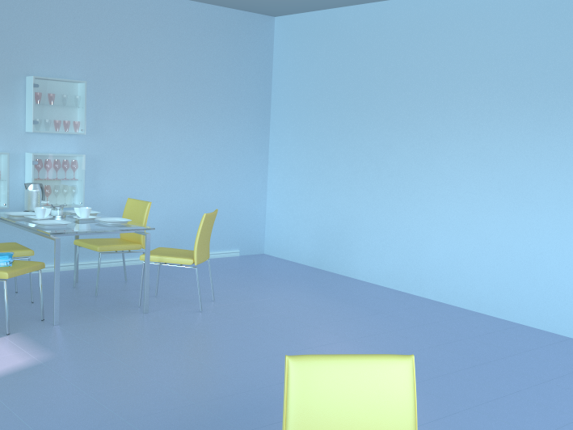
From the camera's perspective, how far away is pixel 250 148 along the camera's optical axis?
24.5 feet

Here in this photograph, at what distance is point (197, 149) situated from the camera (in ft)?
23.2

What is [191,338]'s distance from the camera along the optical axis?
4425mm

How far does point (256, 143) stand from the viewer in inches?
296

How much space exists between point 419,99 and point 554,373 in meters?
2.67

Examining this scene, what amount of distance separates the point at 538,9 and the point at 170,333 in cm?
344

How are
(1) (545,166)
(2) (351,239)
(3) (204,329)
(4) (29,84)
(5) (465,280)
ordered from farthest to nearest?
(2) (351,239) → (4) (29,84) → (5) (465,280) → (1) (545,166) → (3) (204,329)

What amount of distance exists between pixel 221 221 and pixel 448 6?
10.1 ft

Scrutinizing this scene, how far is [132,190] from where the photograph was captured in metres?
6.68

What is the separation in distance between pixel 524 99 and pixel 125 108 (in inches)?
137

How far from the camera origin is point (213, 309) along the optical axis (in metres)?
5.19

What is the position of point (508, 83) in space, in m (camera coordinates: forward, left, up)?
(5.25, -1.64, 0.97)

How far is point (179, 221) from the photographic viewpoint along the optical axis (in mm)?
7027

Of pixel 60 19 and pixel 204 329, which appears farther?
pixel 60 19

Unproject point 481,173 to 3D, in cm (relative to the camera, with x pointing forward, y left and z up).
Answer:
(540, -148, 32)

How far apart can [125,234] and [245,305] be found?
1215 millimetres

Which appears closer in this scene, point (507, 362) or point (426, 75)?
point (507, 362)

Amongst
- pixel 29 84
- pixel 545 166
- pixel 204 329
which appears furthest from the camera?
pixel 29 84

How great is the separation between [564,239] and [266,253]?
11.7 feet

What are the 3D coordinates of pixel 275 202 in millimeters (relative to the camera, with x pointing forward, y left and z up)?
(7553, 109, 132)

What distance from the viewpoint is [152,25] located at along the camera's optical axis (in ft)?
21.7

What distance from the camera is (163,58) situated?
6723mm

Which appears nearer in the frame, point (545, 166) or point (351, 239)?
point (545, 166)
